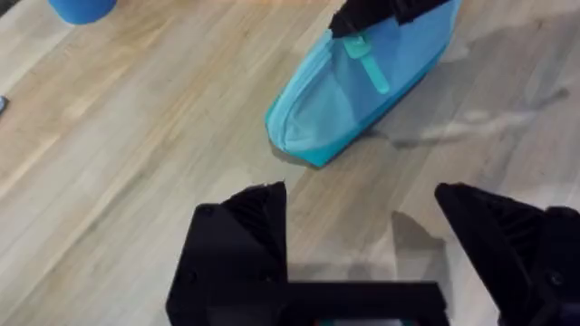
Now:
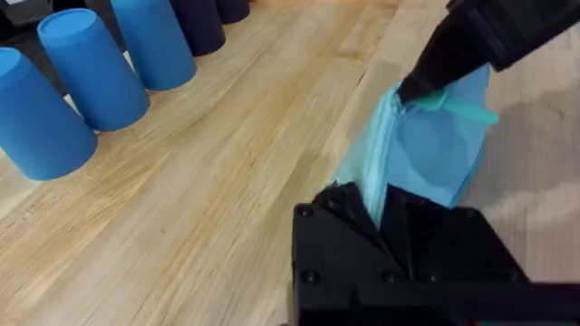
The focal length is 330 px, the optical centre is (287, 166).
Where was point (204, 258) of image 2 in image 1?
[197, 104]
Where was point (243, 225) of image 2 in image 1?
[229, 85]
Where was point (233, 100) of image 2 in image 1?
out of view
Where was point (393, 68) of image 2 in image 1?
out of view
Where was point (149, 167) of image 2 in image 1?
[161, 24]
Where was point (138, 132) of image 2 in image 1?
out of view
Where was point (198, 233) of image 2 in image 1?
[195, 85]
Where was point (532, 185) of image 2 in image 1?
[475, 86]
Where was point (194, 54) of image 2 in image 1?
out of view
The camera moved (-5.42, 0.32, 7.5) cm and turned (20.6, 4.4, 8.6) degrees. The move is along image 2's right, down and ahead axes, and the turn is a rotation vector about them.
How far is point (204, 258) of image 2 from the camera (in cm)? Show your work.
Match in image 1: (197, 104)
Lens distortion: small
Without the rotation = (197, 104) rotated by (-20.6, -4.4, -8.6) degrees = (169, 240)
Disparity in x = 169 - 204 = -35 px
Pixels from centre = 169 - 287 = -118 px
Depth = (focal length × move right - pixels from centre × move ahead) / disparity = (330 × (-5.42) - (-118) × 7.5) / (-35) = (-1788.6 - (-885)) / (-35) = -903.6 / (-35) = 25.8 cm
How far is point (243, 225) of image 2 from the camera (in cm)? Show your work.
Match in image 1: (229, 85)
Lens distortion: small
Without the rotation = (229, 85) rotated by (-20.6, -4.4, -8.6) degrees = (201, 216)
Disparity in x = 201 - 243 = -42 px
Pixels from centre = 201 - 287 = -86 px
Depth = (focal length × move right - pixels from centre × move ahead) / disparity = (330 × (-5.42) - (-86) × 7.5) / (-42) = (-1788.6 - (-645)) / (-42) = -1143.6 / (-42) = 27.2 cm
